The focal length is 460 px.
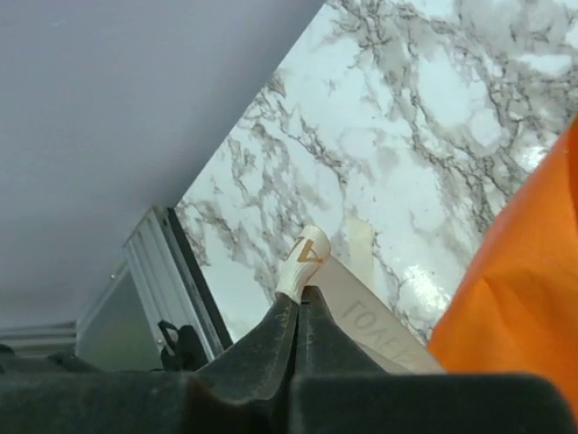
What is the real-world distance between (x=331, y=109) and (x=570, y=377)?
35.0cm

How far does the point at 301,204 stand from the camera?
0.49 metres

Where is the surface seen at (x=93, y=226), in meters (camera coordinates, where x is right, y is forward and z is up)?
(-0.274, 0.662, -0.014)

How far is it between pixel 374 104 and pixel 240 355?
15.39 inches

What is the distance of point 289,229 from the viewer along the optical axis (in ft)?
1.62

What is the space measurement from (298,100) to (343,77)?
0.06 meters

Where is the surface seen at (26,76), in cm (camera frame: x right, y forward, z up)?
(-26.1, 47.5, 13.9)

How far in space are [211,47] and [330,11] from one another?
0.460 feet

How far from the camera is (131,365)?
0.66 m

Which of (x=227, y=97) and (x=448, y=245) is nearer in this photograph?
(x=448, y=245)

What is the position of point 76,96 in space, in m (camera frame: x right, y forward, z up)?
(-0.228, 0.511, 0.129)

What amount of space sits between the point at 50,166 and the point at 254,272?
10.83 inches

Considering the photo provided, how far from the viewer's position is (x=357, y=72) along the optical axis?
1.520ft

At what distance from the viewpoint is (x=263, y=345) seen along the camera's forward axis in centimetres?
9.3

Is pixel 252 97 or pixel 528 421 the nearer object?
pixel 528 421

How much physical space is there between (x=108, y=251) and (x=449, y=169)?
53.3cm

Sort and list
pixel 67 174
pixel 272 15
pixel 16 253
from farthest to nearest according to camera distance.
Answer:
pixel 16 253 > pixel 67 174 > pixel 272 15

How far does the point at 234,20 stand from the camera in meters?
0.52

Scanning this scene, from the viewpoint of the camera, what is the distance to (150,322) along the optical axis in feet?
2.11

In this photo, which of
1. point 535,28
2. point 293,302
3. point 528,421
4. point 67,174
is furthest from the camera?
point 67,174

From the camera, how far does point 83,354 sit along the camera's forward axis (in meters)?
0.76

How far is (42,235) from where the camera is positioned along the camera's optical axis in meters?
0.63
